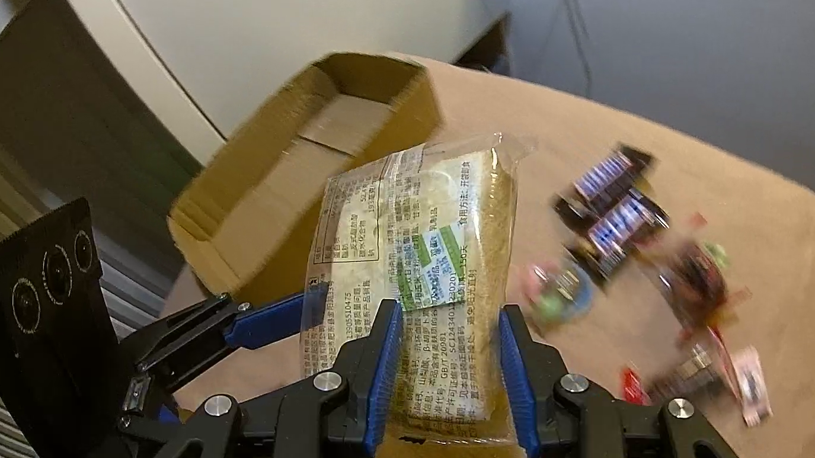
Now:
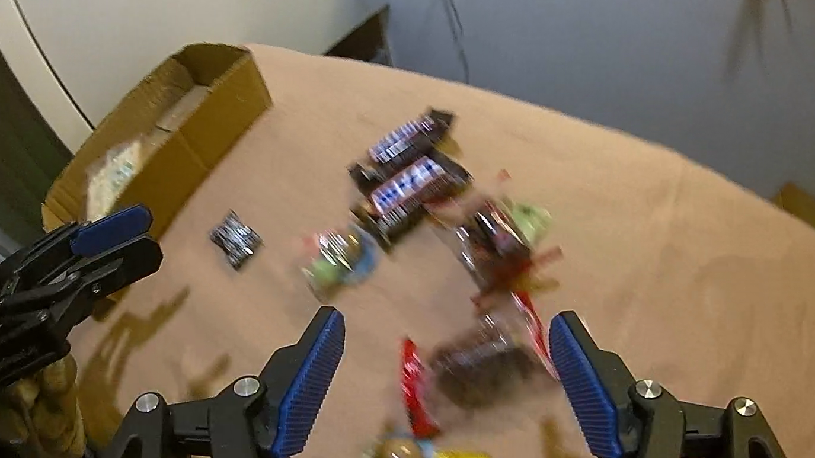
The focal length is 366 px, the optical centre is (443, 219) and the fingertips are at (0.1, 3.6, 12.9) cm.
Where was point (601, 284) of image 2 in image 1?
[765, 317]
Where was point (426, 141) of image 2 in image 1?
[628, 180]
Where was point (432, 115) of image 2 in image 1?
[627, 152]
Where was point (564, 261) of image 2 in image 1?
[751, 300]
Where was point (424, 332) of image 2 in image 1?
[639, 363]
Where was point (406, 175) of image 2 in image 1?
[617, 215]
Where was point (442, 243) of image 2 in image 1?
[647, 279]
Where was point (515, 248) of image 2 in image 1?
[719, 289]
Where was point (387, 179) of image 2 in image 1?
[600, 218]
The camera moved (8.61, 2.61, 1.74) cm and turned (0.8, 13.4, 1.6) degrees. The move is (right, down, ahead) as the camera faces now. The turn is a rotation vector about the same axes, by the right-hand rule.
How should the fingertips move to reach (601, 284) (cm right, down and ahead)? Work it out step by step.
In image 1: (765, 317)
Lens distortion: too large to triangulate
Depth: about 20.1 cm
Right of the camera: about 9.4 cm
Down from the camera: about 3.9 cm
From the fingertips = (right, down, depth) - fingertips = (9.4, 3.9, 20.1) - (0.1, 3.6, 12.9) = (9.3, 0.3, 7.2) cm
Between the fingers? no
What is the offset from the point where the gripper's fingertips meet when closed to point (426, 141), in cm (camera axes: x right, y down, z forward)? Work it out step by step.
In image 1: (628, 180)
Lens distortion: too large to triangulate
Depth: about 24.9 cm
Right of the camera = (x - centre x) * depth / focal length = (426 - 443) * 24.9 / 366 = -1.2 cm
Down from the camera = (y - centre y) * depth / focal length = (141 - 219) * 24.9 / 366 = -5.3 cm
From the fingertips = (right, down, depth) - fingertips = (-1.2, -5.3, 24.9) - (0.1, 3.6, 12.9) = (-1.3, -8.9, 12.0) cm
Between the fingers? no
